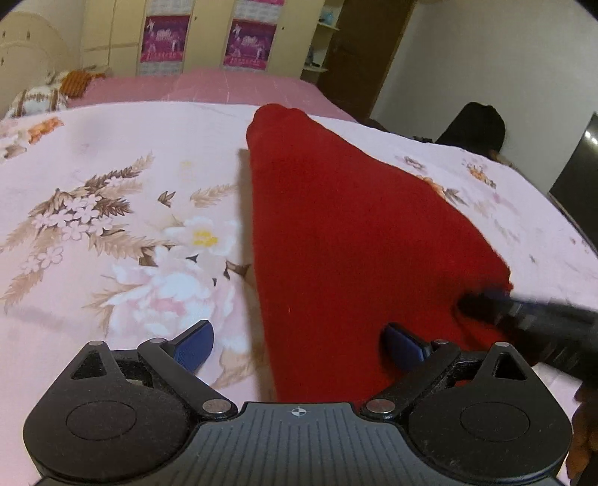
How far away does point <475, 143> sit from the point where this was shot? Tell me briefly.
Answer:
The camera is separated from point <475, 143> by 180.5 centimetres.
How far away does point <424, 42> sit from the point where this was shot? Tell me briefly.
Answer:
The camera is separated from point <424, 42> by 217.0 centimetres.
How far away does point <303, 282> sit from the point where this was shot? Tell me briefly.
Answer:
The camera is separated from point <303, 282> by 14.3 centimetres.
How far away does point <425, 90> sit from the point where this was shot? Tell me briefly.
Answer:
The camera is separated from point <425, 90> by 238.1 centimetres.
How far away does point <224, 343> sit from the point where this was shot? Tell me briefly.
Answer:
The camera is separated from point <224, 343> by 14.6 centimetres.
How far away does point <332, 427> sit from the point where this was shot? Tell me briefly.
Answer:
The camera is separated from point <332, 427> by 5.6 centimetres.
